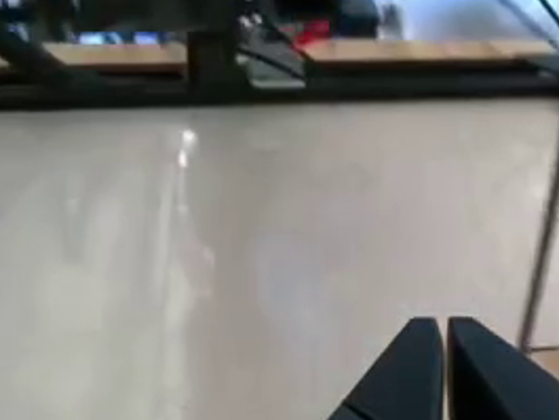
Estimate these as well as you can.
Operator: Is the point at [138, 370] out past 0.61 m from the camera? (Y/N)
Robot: N
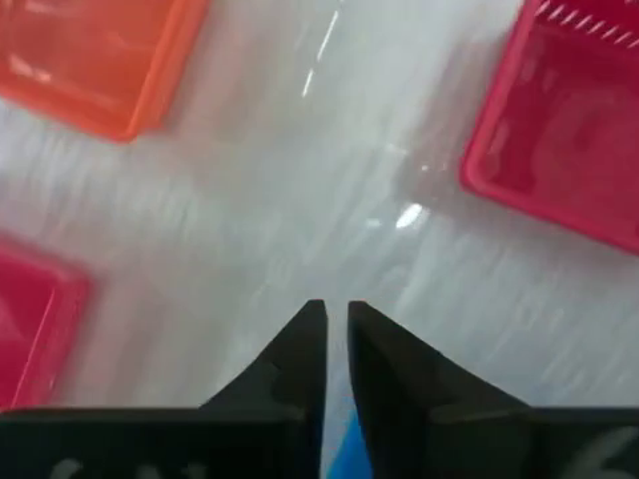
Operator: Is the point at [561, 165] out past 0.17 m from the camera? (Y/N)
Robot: Y
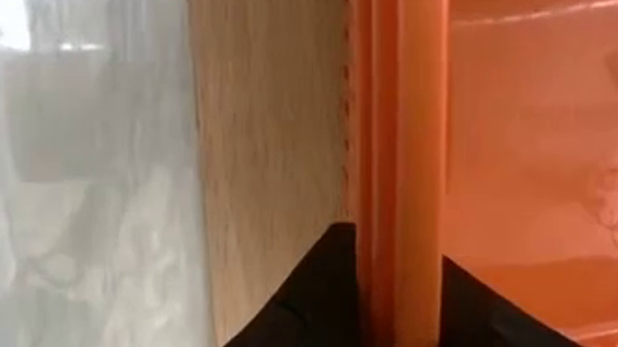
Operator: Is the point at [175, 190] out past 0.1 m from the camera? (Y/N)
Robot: Y
